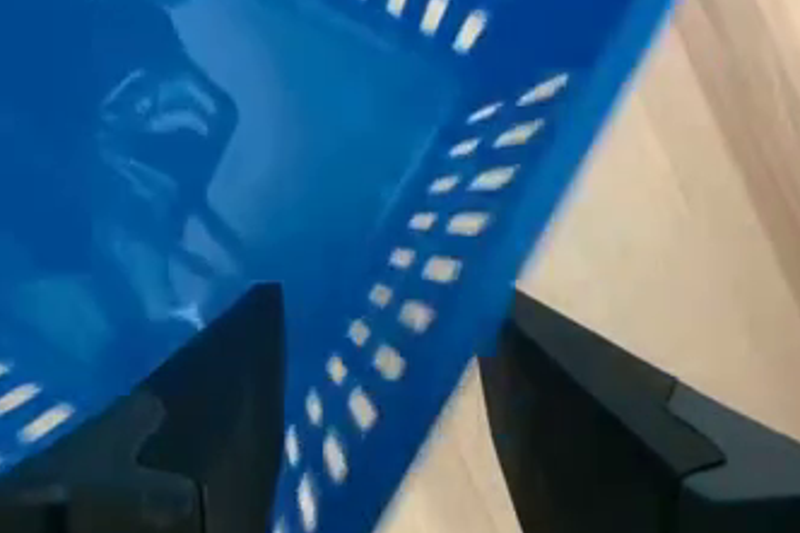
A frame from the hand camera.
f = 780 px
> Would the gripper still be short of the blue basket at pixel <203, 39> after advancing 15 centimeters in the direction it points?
No
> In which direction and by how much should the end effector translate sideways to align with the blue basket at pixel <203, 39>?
Left: 4.1 centimeters
